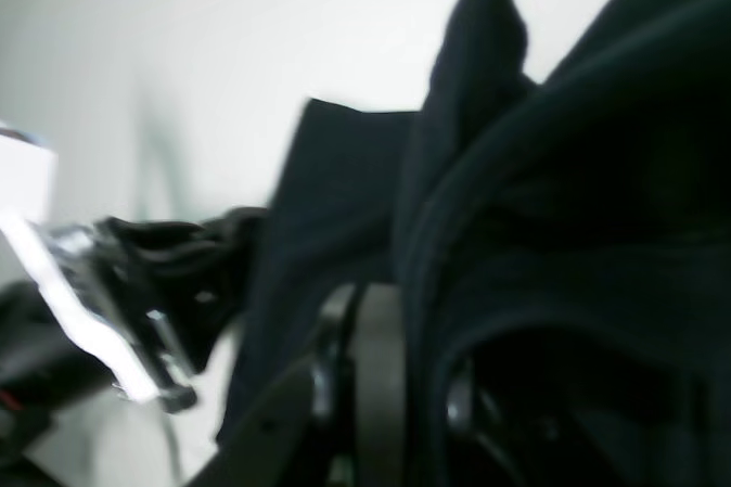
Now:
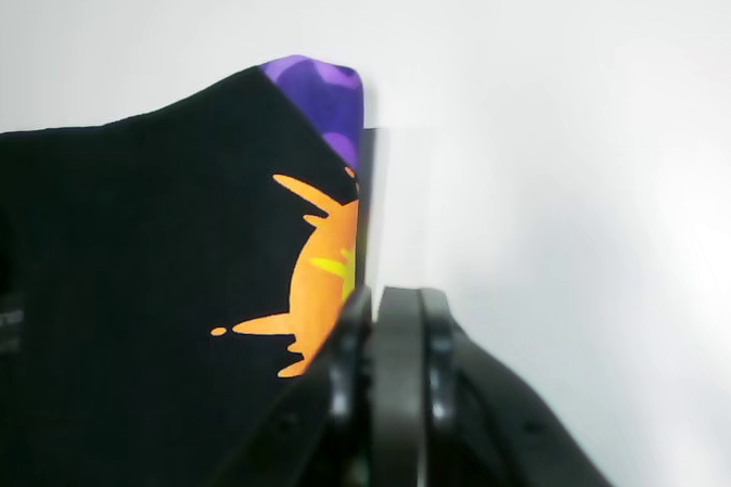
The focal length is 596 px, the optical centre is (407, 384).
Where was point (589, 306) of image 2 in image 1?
out of view
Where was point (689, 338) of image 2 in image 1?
out of view
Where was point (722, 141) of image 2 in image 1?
out of view
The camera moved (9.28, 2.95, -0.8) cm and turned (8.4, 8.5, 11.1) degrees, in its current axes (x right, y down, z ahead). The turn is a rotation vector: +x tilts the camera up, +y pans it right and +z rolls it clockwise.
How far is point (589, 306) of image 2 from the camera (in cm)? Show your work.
In image 1: out of view, so can't triangulate
Depth ≈ 19.6 cm
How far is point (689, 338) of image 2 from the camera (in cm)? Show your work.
In image 1: out of view, so can't triangulate
Depth ≈ 18.3 cm
